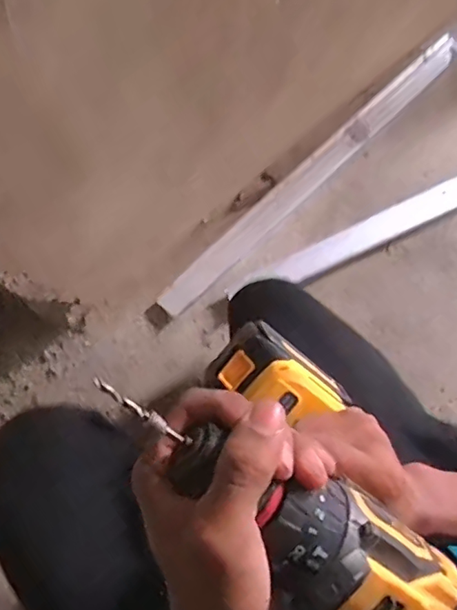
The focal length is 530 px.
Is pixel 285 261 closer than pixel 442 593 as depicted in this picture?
No

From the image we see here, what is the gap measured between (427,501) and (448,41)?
2.902 ft

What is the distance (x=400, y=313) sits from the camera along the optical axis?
2.769 ft

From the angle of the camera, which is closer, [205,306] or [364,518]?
[364,518]

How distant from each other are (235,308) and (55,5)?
433 mm

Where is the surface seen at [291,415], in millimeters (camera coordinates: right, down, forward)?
(46, 79, 387)

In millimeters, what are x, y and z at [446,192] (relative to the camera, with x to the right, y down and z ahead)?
(362, -187, 860)

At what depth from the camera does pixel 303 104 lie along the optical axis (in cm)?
82.1

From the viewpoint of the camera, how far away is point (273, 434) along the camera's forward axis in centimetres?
22.1

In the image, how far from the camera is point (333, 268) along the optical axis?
841mm

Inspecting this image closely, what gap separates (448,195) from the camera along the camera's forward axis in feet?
2.826

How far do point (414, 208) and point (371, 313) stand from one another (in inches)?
7.81

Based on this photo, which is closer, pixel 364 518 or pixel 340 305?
pixel 364 518

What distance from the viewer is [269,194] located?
89.4cm

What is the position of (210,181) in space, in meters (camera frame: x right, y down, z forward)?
(-0.028, -0.194, 0.815)

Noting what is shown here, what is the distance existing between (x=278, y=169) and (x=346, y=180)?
12.0 centimetres

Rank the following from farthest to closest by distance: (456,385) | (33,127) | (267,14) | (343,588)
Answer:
(456,385) > (267,14) > (33,127) > (343,588)

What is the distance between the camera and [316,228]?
891mm

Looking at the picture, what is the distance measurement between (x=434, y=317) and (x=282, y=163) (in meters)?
0.361

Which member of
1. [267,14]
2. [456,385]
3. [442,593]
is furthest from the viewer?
[456,385]

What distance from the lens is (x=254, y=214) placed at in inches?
34.45

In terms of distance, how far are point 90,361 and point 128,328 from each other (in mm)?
78

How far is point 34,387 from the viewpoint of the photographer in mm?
833
